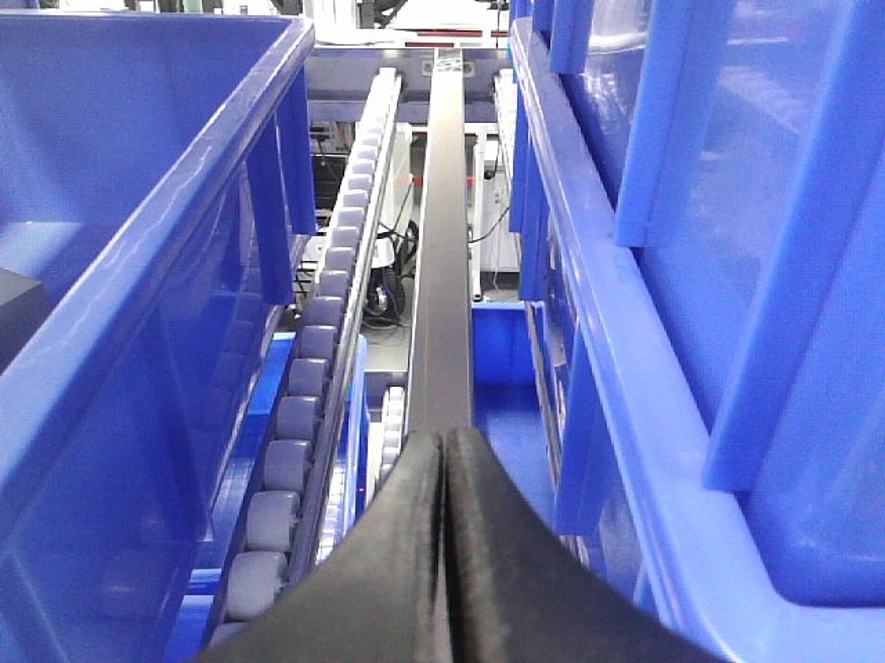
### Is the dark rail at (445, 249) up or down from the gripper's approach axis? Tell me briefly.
Move down.

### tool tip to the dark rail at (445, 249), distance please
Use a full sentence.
The separation between the fingertips and the dark rail at (445, 249) measures 41.6 cm.

